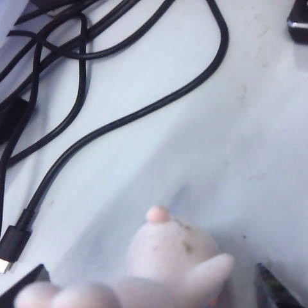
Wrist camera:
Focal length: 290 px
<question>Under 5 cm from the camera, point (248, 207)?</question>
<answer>nope</answer>
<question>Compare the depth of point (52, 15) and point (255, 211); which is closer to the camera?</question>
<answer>point (255, 211)</answer>
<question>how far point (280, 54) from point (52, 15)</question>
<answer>~18.9 cm</answer>
